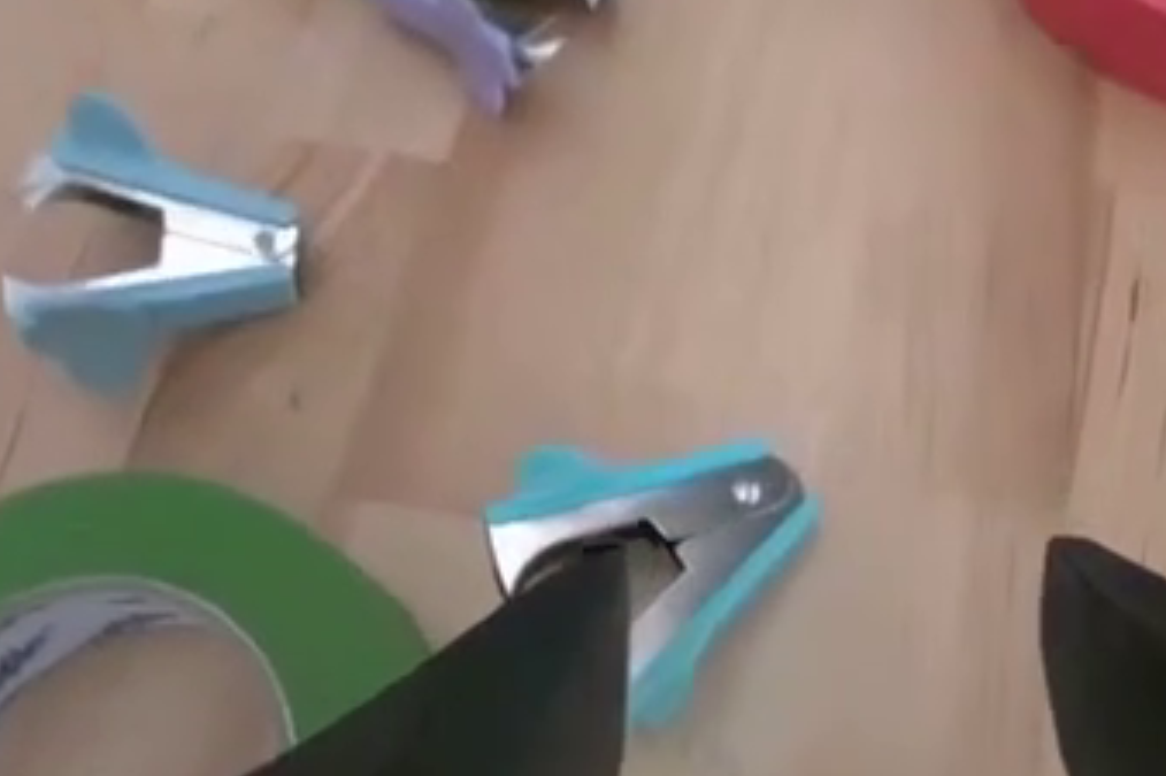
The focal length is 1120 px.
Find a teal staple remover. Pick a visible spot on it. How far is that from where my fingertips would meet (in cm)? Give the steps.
Where the fingertips would meet: pixel (846, 589), depth: about 10.9 cm
Teal staple remover: pixel (101, 322), depth: about 21.7 cm
Ahead = object depth - fingertip depth = 21.7 - 10.9 = 10.8 cm
Right of the fingertips: about -13.5 cm
Down from the fingertips: about -3.3 cm
Total distance = sqrt(ahead^2 + right^2 + down^2) = sqrt(10.8^2 + (-13.5)^2 + (-3.3)^2) = 17.6 cm
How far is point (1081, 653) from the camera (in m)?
0.10
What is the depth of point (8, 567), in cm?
19.3
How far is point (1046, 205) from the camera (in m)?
0.23
